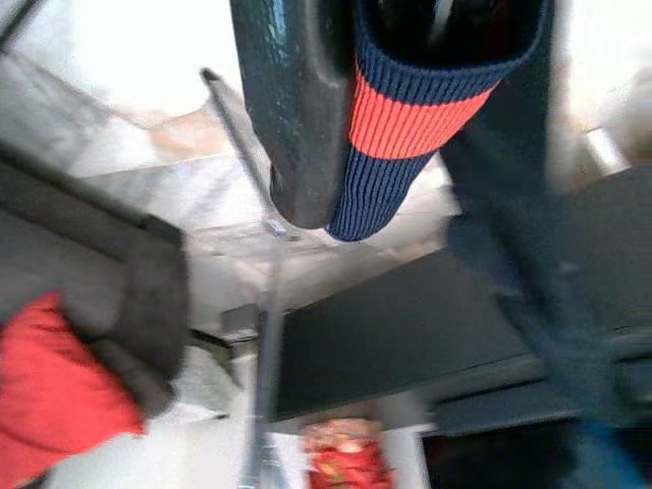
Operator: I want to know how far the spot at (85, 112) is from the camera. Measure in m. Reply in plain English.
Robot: Maybe 0.90 m.
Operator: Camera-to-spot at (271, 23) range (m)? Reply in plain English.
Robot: It's 0.06 m away.
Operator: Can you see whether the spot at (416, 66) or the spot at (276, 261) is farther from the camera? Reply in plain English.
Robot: The spot at (276, 261) is the more distant one.
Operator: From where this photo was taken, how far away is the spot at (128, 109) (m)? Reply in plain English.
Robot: I'd say 0.90 m.
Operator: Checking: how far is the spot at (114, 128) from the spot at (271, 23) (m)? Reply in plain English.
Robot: Best guess: 1.03 m.
